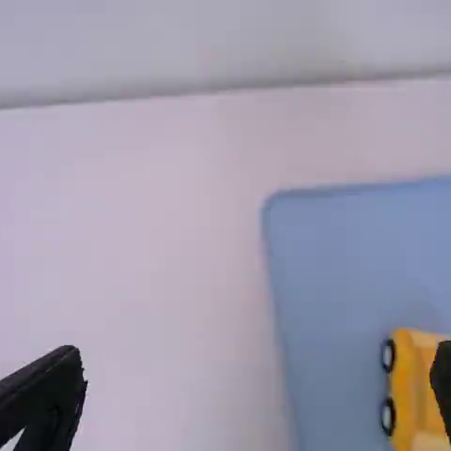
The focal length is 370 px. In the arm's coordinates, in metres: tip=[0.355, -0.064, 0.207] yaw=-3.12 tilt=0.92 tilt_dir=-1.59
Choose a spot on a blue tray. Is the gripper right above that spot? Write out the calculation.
Blue tray: at (369, 260)
Going straight down, the gripper lands at: (245, 400)
Error right in the picture ≈ 0.125 m
Error up in the picture ≈ 0.129 m
Picture right, in the arm's axes = (cos(yaw), sin(yaw)) = (cos(-3.12), sin(-3.12)) = (-1.000, -0.022)
Picture up, in the arm's axes = (-sin(yaw), cos(yaw)) = (0.022, -1.000)
Move = error right × picture right + error up × picture up = 0.125 × (-1.000, -0.022) + 0.129 × (0.022, -1.000) = (-0.122, -0.132) m
Target = tip + move = (0.355, -0.064) + (-0.122, -0.132) = (0.233, -0.196) m
Distance to move = √((-0.122)² + (-0.132)²) = 0.180 m
Lined up (within 0.02 m)? 0.180 ≥ 0.02, so no
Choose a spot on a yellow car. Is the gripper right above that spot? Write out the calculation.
Yellow car: at (411, 417)
Going straight down, the gripper lands at: (245, 400)
Error right in the picture ≈ 0.124 m
Error up in the picture ≈ -0.014 m
Picture right, in the arm's axes = (cos(yaw), sin(yaw)) = (cos(-3.12), sin(-3.12)) = (-1.000, -0.022)
Picture up, in the arm's axes = (-sin(yaw), cos(yaw)) = (0.022, -1.000)
Move = error right × picture right + error up × picture up = 0.124 × (-1.000, -0.022) + (-0.014) × (0.022, -1.000) = (-0.124, 0.011) m
Target = tip + move = (0.355, -0.064) + (-0.124, 0.011) = (0.231, -0.053) m
Distance to move = √((-0.124)² + 0.011²) = 0.124 m
Lined up (within 0.02 m)? 0.124 ≥ 0.02, so no
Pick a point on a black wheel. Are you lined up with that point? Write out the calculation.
Black wheel: at (388, 349)
Going straight down, the gripper lands at: (245, 400)
Error right in the picture ≈ 0.125 m
Error up in the picture ≈ 0.039 m
Picture right, in the arm's axes = (cos(yaw), sin(yaw)) = (cos(-3.12), sin(-3.12)) = (-1.000, -0.022)
Picture up, in the arm's axes = (-sin(yaw), cos(yaw)) = (0.022, -1.000)
Move = error right × picture right + error up × picture up = 0.125 × (-1.000, -0.022) + 0.039 × (0.022, -1.000) = (-0.124, -0.042) m
Target = tip + move = (0.355, -0.064) + (-0.124, -0.042) = (0.231, -0.106) m
Distance to move = √((-0.124)² + (-0.042)²) = 0.131 m
Lined up (within 0.02 m)? 0.131 ≥ 0.02, so no
